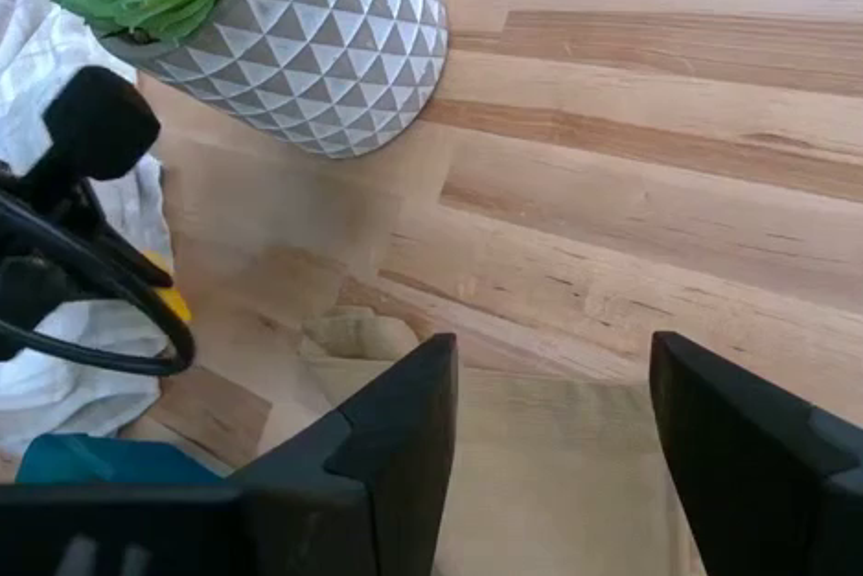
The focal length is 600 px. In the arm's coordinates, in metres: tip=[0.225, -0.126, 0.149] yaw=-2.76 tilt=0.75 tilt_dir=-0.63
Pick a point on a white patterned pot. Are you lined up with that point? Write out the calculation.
White patterned pot: pixel (311, 57)
Spot straight below the gripper: (700, 387)
Gap right in the image ≈ -0.140 m
Gap up in the image ≈ 0.140 m
Image right, in the arm's axes = (cos(yaw), sin(yaw)) = (cos(-2.76), sin(-2.76)) = (-0.928, -0.372)
Image up, in the arm's axes = (-sin(yaw), cos(yaw)) = (0.372, -0.928)
Move = gap right · image right + gap up · image up = -0.140 · (-0.928, -0.372) + 0.140 · (0.372, -0.928) = (0.182, -0.078) m
Target = tip + move = (0.225, -0.126) + (0.182, -0.078) = (0.407, -0.204) m
Distance to move = √(0.182² + (-0.078)²) = 0.198 m
Lined up (within 0.02 m)? 0.198 ≥ 0.02, so no
